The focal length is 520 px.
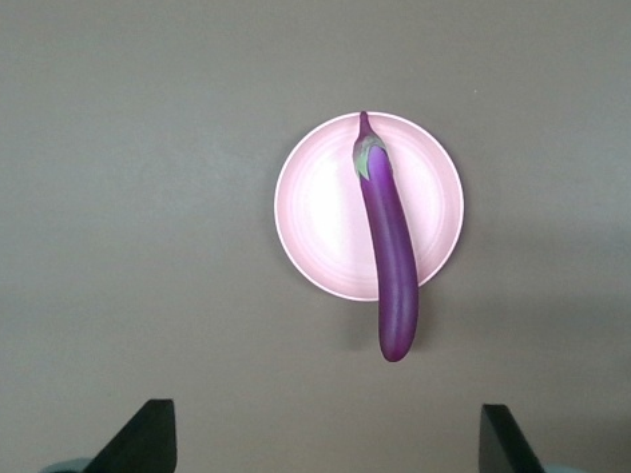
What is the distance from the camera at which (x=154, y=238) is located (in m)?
0.598

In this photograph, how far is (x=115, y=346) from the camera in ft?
2.009

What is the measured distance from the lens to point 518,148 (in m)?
0.540

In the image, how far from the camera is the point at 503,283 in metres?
0.551

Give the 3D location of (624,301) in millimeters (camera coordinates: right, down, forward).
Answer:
(338, 71, 535)

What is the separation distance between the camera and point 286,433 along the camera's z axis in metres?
0.593

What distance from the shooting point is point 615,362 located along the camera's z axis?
1.774 feet

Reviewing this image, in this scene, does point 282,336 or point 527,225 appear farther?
point 282,336

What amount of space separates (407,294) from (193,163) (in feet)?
0.908

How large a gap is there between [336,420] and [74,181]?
0.400 meters

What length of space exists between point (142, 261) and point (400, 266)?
0.968 ft

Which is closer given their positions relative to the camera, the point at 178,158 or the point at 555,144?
the point at 555,144

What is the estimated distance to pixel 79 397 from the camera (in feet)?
2.040

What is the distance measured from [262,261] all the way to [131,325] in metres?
0.169

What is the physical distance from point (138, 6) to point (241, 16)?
0.377 ft

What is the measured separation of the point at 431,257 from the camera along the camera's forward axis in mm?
543

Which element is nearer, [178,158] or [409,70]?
[409,70]

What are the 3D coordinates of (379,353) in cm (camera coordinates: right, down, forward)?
(7.1, 13.1, 57.4)

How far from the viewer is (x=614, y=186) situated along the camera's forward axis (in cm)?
52.9

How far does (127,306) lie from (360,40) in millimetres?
394

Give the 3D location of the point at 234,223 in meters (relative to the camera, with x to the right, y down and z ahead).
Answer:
(-0.088, -0.014, 0.585)
